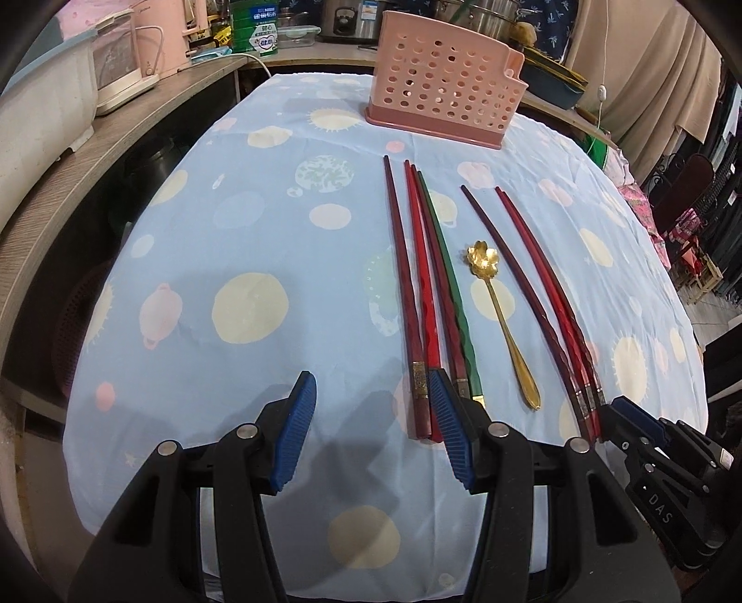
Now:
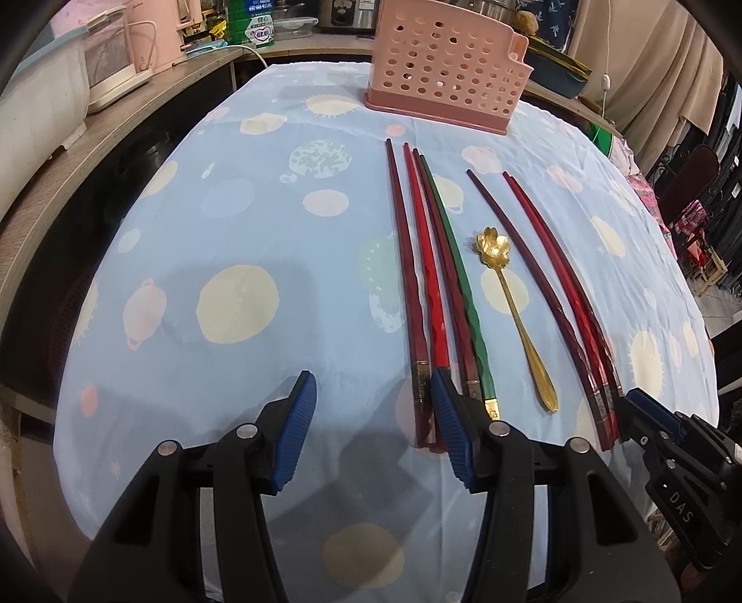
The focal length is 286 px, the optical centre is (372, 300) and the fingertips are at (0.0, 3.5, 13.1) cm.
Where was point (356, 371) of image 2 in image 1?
[356, 371]
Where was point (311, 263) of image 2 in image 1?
[316, 272]
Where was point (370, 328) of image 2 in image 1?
[370, 332]
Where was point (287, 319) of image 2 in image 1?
[295, 323]
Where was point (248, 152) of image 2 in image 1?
[256, 165]
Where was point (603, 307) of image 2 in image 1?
[587, 315]
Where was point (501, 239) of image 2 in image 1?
[490, 252]
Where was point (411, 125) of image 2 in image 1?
[410, 142]
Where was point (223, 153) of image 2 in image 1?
[232, 165]
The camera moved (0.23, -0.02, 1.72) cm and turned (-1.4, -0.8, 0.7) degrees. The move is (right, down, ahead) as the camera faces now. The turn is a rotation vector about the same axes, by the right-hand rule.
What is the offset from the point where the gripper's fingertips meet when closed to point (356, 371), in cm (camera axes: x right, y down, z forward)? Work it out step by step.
In image 1: (356, 371)
Lens distortion: small
With the camera's turn undone = (356, 371) rotated by (1.4, 0.8, -0.7) degrees = (361, 364)
Shift in y = 364 − 371 = -7 px, too small to triangulate
Estimated depth ≈ 12.8 cm
Right of the camera = (x − centre x) × depth ÷ focal length = (356 − 372) × 12.8 ÷ 286 = -0.7 cm
Down from the camera = (y − centre y) × depth ÷ focal length = (371 − 300) × 12.8 ÷ 286 = 3.2 cm
Offset = (right, down, depth) − fingertips = (-0.7, 3.2, 12.8) − (0.0, 3.5, 13.1) = (-0.7, -0.3, -0.3) cm
If I closed now, would that point be between the fingertips? yes
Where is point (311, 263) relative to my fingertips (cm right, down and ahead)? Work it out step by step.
In image 1: (316, 272)
Lens distortion: small
With the camera's turn undone = (316, 272) rotated by (1.4, 0.8, -0.7) degrees = (320, 266)
Shift in x = 320 − 311 = 9 px, too small to triangulate
Estimated depth ≈ 15.5 cm
Right of the camera = (x − centre x) × depth ÷ focal length = (311 − 372) × 15.5 ÷ 286 = -3.3 cm
Down from the camera = (y − centre y) × depth ÷ focal length = (263 − 300) × 15.5 ÷ 286 = -2.0 cm
Offset = (right, down, depth) − fingertips = (-3.3, -2.0, 15.5) − (0.0, 3.5, 13.1) = (-3.3, -5.5, 2.4) cm
If I closed now, would that point be between the fingertips? no
